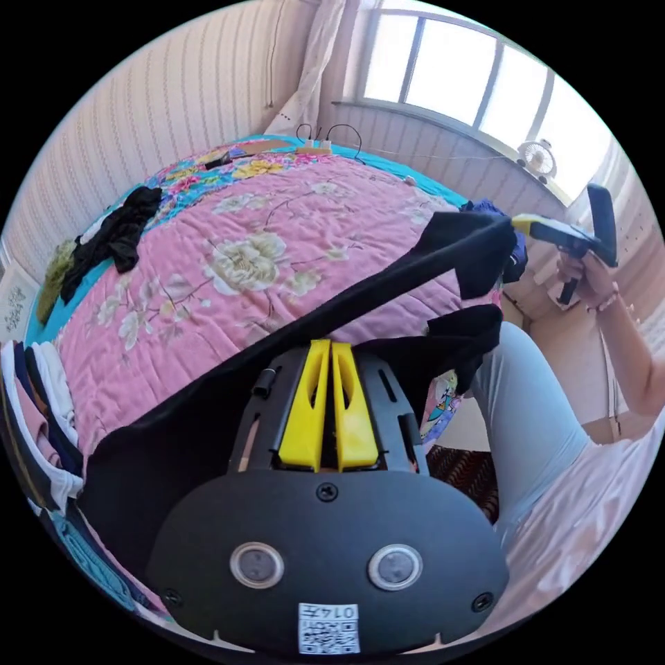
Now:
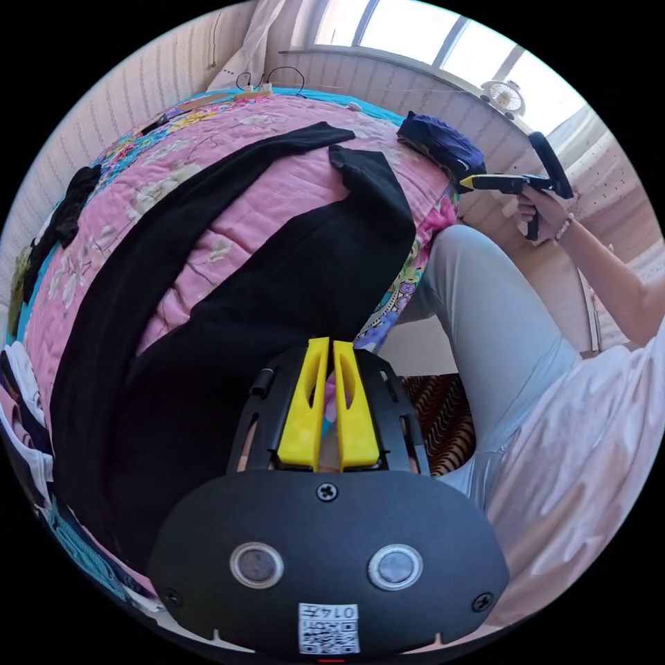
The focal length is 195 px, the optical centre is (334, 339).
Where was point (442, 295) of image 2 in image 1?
[487, 391]
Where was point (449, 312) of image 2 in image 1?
[491, 406]
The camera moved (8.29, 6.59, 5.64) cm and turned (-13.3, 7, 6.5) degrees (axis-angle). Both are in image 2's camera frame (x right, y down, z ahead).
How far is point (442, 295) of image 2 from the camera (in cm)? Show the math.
In image 1: (487, 391)
Lens distortion: too large to triangulate
Depth ≈ 29.5 cm
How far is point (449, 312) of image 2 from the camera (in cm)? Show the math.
In image 1: (491, 406)
Lens distortion: too large to triangulate
Depth ≈ 28.5 cm
